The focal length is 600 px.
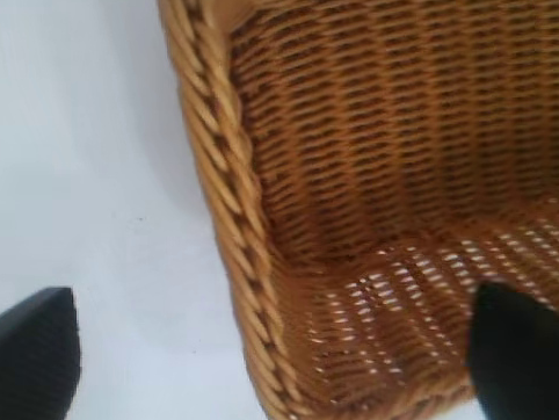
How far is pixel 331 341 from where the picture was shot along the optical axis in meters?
0.254

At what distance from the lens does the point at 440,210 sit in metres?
0.301

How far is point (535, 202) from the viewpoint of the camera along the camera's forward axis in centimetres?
31.5

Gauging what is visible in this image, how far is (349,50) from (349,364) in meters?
0.135

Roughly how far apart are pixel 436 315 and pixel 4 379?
204 mm

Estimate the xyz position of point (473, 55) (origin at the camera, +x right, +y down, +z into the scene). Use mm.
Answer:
(91, -73, 282)

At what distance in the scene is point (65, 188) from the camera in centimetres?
24.8

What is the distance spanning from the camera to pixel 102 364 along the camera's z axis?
27.4cm

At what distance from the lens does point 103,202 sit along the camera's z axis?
10.02 inches

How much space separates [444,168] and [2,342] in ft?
0.788

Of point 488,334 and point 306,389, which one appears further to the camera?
point 306,389

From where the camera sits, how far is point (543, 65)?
29.4 cm

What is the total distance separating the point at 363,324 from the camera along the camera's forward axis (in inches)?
10.42

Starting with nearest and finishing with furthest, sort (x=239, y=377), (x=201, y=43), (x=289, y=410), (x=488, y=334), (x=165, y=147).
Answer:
(x=488, y=334), (x=201, y=43), (x=289, y=410), (x=165, y=147), (x=239, y=377)

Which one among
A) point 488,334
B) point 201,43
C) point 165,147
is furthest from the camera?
point 165,147

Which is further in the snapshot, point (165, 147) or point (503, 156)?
point (503, 156)

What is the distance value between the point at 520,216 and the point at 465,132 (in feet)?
0.182

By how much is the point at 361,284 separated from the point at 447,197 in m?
0.064

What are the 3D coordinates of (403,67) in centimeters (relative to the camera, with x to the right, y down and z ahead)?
(5.6, -6.5, 27.3)

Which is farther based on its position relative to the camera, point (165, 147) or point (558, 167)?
point (558, 167)

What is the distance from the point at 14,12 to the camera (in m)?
0.228

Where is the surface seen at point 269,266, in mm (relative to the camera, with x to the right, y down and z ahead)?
(-3, 18, 197)

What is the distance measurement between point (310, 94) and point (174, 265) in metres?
0.098
